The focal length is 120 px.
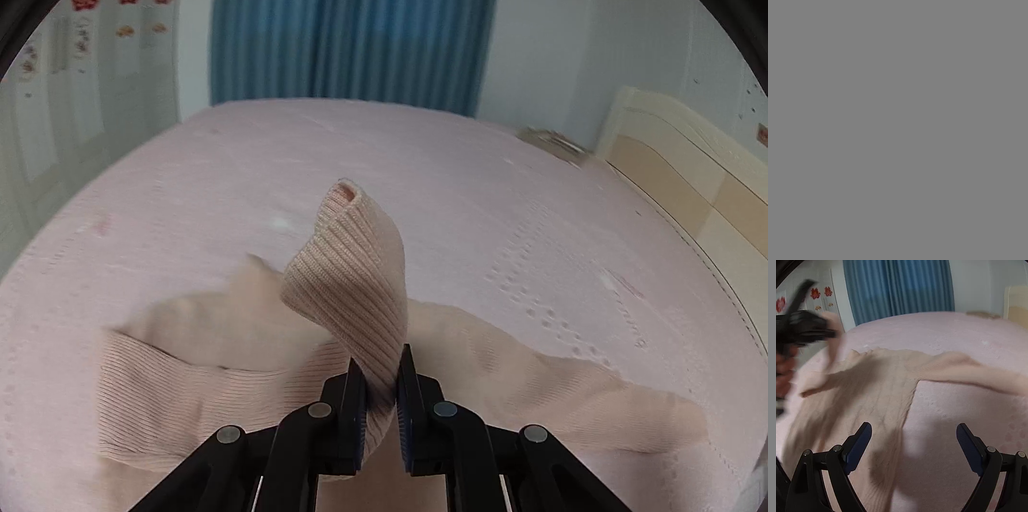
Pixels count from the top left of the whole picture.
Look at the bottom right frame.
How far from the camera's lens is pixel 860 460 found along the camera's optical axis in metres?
0.151

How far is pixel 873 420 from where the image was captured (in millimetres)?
206

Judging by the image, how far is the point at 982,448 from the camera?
0.207 feet

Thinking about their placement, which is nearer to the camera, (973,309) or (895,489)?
(895,489)

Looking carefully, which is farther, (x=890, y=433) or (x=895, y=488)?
(x=890, y=433)

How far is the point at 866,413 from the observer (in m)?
0.220

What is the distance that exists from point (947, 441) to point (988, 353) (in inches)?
13.66

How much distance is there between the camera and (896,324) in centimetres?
86.5

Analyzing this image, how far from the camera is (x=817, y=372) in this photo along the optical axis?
40.9 cm

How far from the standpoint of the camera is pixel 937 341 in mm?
454

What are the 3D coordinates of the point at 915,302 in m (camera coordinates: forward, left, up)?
(1.761, -0.198, 1.484)

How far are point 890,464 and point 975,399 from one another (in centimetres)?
19.2

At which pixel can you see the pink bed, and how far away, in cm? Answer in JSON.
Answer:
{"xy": [970, 341], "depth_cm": 41.5}

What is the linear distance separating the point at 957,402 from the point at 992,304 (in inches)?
92.65

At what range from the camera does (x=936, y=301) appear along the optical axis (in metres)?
1.660

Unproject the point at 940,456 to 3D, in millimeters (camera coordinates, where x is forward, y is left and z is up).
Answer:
(142, -53, -99)

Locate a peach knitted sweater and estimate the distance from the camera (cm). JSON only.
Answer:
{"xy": [873, 392], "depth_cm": 26.2}

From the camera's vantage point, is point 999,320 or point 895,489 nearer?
point 895,489

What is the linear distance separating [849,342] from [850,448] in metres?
0.833
